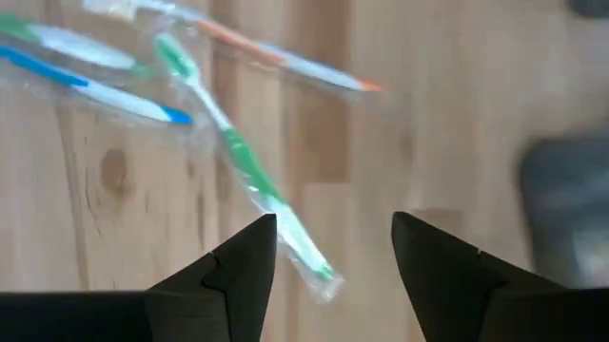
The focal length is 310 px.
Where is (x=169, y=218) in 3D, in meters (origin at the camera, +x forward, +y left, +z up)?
(0.206, 0.094, -0.032)

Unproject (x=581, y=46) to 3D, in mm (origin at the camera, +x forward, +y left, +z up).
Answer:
(203, -180, 83)

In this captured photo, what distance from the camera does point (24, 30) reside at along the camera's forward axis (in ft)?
0.605

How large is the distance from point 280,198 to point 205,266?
0.459 feet

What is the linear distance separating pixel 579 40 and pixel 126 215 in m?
0.323

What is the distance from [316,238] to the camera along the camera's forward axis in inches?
8.33

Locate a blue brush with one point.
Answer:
[104,90]

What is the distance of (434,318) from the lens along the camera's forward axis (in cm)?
7.9

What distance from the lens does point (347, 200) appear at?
0.209 meters

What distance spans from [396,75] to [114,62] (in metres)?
0.177

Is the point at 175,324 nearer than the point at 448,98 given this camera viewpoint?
Yes

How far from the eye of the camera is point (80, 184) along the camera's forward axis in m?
0.201

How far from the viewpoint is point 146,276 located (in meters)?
0.210

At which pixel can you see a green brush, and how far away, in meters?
(244,167), 0.203 meters

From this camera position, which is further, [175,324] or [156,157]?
[156,157]

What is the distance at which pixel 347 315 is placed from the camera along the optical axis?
0.219m

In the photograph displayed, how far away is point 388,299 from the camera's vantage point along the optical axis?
0.719 ft

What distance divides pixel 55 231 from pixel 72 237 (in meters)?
0.012
